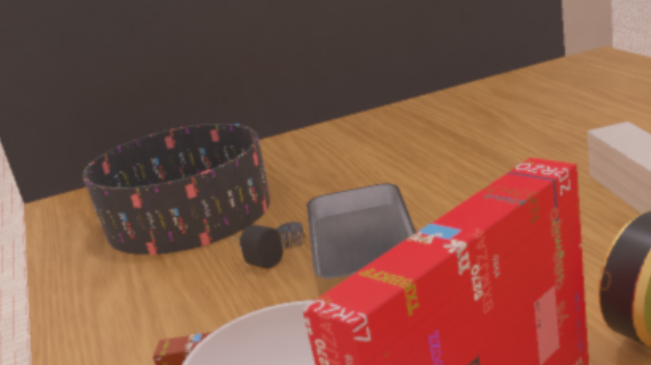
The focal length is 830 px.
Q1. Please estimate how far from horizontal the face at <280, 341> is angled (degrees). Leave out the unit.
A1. 48

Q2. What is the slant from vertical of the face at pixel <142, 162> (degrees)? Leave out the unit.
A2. 1

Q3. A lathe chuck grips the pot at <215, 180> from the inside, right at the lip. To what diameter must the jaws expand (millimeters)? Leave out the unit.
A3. 168

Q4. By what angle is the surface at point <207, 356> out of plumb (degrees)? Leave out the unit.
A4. 22

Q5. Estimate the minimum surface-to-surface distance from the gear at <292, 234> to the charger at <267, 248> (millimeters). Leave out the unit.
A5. 16

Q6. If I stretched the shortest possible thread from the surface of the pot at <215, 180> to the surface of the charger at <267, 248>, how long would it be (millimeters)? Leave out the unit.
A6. 54

